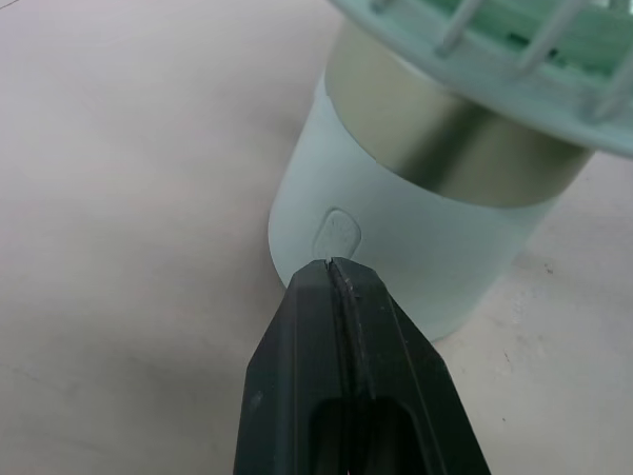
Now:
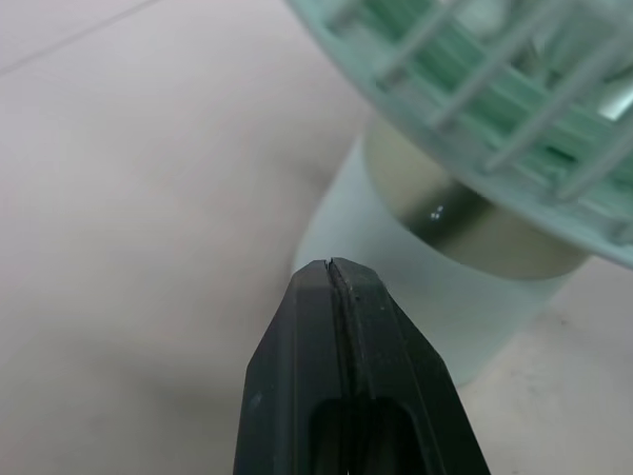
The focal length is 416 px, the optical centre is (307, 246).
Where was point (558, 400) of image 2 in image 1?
[543, 345]
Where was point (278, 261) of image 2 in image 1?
[248, 219]
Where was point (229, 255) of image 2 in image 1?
[195, 215]
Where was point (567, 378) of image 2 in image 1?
[551, 322]
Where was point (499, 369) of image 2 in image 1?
[483, 317]
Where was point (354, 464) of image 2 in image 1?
on the gripper
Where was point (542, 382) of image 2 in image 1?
[527, 328]
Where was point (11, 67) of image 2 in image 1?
out of view
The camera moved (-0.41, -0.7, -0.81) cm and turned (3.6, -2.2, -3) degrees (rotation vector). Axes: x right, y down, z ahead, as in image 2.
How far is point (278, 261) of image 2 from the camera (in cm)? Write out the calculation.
Same point in image 1: (248, 219)
Lens distortion: small
Without the rotation = (248, 219) rotated by (-3.6, 2.2, 3) degrees = (265, 243)
Parallax in y = 243 - 261 = -18 px
Pixels from centre = 243 - 246 = -3 px
Depth = (focal length · move down - pixels from centre · move ahead) / parallax = (416 · (-0.7) - (-3) · (-0.81)) / (-18) = (-291.2 - 2.43) / (-18) = -293.63 / (-18) = 16.3 cm
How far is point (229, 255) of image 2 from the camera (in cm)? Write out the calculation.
Same point in image 1: (195, 215)
Lens distortion: small
Without the rotation = (195, 215) rotated by (-3.6, 2.2, 3) degrees = (213, 236)
Parallax in y = 236 - 255 = -19 px
Pixels from centre = 236 - 246 = -10 px
Depth = (focal length · move down - pixels from centre · move ahead) / parallax = (416 · (-0.7) - (-10) · (-0.81)) / (-19) = (-291.2 - 8.1) / (-19) = -299.3 / (-19) = 15.8 cm
